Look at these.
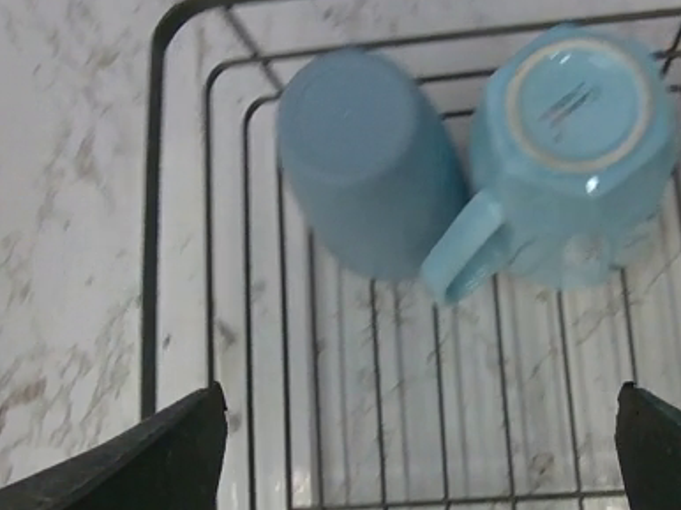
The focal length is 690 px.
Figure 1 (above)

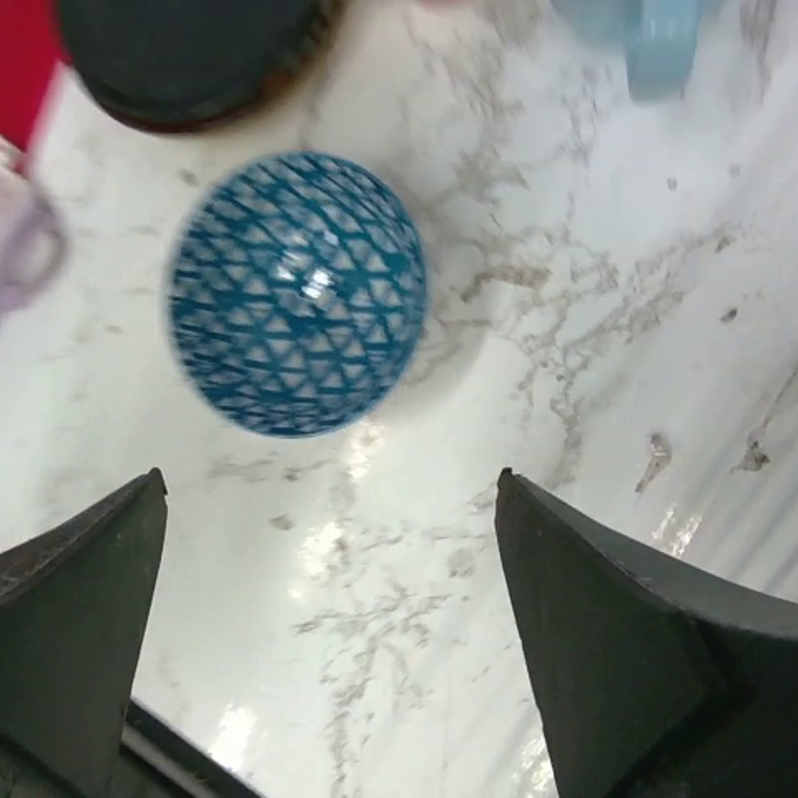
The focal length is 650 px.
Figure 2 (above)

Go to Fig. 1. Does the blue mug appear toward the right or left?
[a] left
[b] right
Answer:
b
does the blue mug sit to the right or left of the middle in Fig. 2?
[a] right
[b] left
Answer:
a
